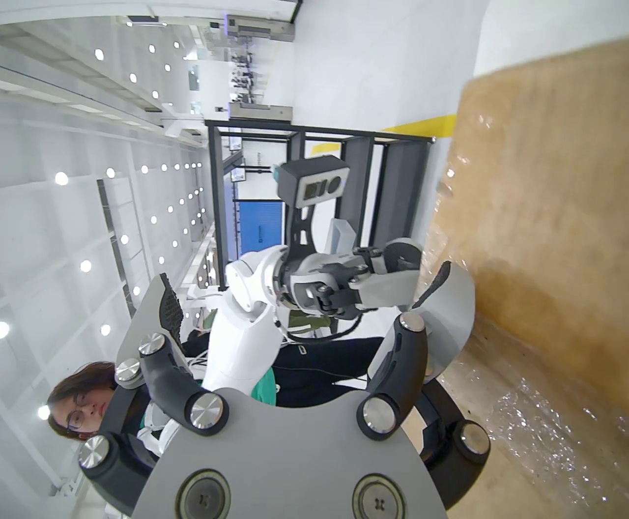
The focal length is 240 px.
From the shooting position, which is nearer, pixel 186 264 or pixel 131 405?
pixel 131 405

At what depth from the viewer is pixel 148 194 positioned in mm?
4770

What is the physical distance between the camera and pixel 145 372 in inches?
2.74

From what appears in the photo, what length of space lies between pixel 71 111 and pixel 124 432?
4.894 m

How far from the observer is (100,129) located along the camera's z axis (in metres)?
3.674

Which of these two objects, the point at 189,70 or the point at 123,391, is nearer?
the point at 123,391

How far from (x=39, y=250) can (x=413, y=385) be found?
4366mm

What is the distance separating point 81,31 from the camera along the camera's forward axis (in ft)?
9.296

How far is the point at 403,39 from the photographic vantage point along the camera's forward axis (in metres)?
1.252

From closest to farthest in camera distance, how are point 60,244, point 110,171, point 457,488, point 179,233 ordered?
1. point 457,488
2. point 60,244
3. point 110,171
4. point 179,233

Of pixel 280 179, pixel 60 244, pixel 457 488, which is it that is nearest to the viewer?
pixel 457 488

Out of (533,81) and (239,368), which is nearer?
(533,81)

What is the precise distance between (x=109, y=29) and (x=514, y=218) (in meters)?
5.574

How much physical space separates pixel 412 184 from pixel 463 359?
1.261 metres

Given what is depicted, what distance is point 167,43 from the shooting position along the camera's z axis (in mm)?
4129

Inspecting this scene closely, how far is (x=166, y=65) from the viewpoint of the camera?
168.16 inches

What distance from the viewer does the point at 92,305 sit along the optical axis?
3600mm

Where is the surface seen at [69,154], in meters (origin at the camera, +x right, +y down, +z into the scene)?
(-3.320, -1.409, 3.201)

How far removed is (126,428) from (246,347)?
0.268m

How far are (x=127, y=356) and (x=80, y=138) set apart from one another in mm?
4910

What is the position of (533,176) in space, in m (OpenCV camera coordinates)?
(0.071, -0.023, 0.065)

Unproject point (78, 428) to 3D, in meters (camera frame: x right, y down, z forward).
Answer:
(-0.681, 0.542, 0.663)

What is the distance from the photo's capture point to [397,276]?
15.4cm
